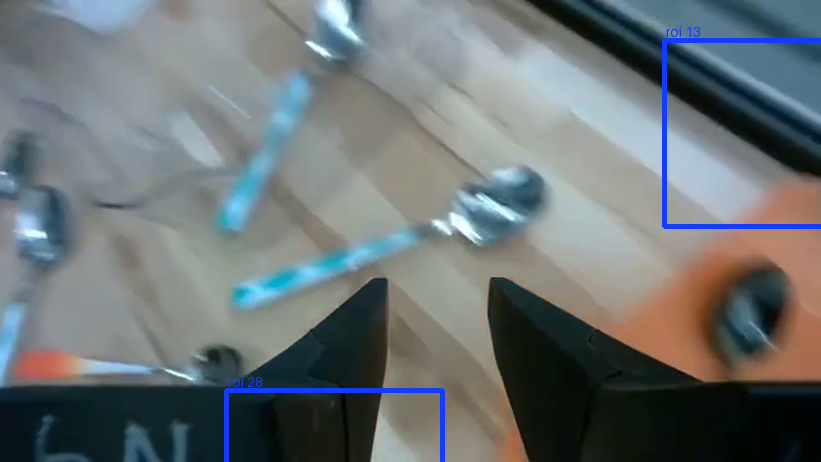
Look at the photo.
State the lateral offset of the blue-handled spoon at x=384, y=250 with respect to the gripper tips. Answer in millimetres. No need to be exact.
26 millimetres left
